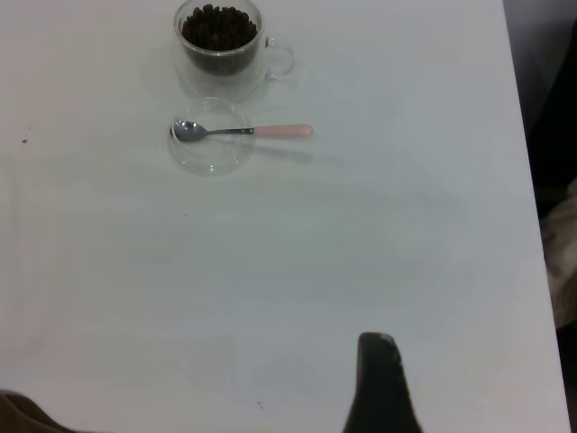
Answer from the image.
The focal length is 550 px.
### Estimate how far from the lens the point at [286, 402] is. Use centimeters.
44.2

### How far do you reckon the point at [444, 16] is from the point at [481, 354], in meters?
0.414

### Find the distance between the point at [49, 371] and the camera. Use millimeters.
447

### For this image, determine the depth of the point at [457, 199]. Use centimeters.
54.3

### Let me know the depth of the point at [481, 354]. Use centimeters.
46.8

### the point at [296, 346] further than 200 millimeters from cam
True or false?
true

